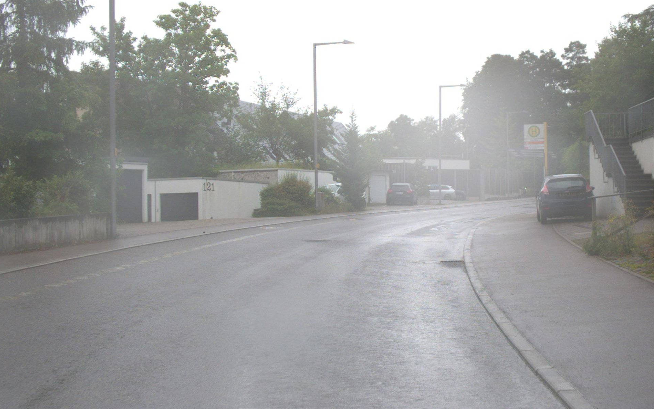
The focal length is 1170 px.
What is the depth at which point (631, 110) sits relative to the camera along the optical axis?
42.3 metres

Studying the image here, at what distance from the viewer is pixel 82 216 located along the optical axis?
27719mm

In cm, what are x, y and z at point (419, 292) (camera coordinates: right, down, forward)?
(136, 129, 1731)

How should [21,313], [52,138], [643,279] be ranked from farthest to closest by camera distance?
[52,138] > [643,279] > [21,313]

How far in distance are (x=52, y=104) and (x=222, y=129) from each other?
33.5 metres

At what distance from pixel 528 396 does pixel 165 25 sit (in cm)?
5776

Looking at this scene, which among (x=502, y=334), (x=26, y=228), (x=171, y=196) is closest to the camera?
(x=502, y=334)

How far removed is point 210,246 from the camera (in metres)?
28.1

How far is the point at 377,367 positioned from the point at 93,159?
2230 cm

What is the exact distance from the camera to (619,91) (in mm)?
43150

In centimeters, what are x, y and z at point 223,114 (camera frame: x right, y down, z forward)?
(-615, -529, 6947)

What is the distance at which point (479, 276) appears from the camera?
19.5 metres

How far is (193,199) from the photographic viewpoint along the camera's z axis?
58745 millimetres

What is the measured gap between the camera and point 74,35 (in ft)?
107

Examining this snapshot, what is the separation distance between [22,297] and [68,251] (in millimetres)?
9048

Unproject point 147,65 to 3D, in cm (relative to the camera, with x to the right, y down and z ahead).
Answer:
(-982, -756, 6414)

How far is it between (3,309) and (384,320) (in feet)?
15.1

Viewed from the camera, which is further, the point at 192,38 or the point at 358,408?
the point at 192,38

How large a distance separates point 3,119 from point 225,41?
33.4m

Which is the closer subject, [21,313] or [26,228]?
[21,313]

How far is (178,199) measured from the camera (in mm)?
59240

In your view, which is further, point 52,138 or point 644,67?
point 644,67

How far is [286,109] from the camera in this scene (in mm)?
73753
